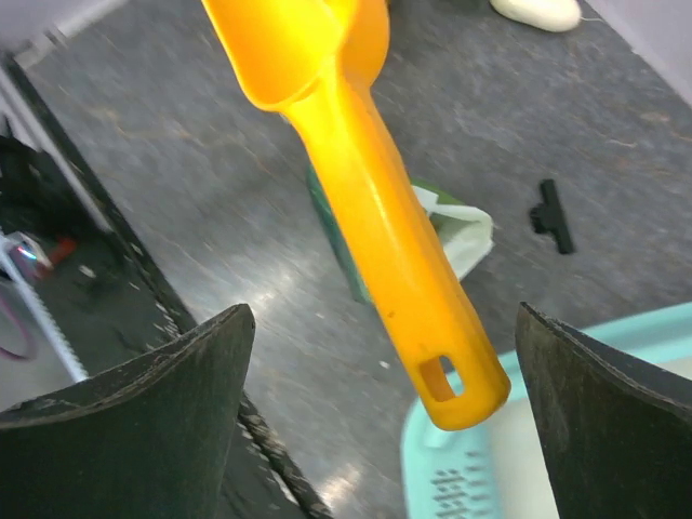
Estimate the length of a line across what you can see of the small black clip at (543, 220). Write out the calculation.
Physical size ≈ 4.4 cm
Edges: (532, 224), (565, 214)
Apparent size = sqrt((565 - 532)^2 + (224 - 214)^2) = 34 px
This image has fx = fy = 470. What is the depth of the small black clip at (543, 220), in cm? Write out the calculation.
Depth = focal length * physical size / apparent size = 470 * 4.4 / 34 = 60.8 cm
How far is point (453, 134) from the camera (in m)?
0.631
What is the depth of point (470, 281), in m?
0.588
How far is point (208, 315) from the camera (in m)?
0.574
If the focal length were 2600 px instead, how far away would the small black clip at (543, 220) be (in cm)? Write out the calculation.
Depth = focal length * physical size / apparent size = 2600 * 4.4 / 34 = 336.5 cm
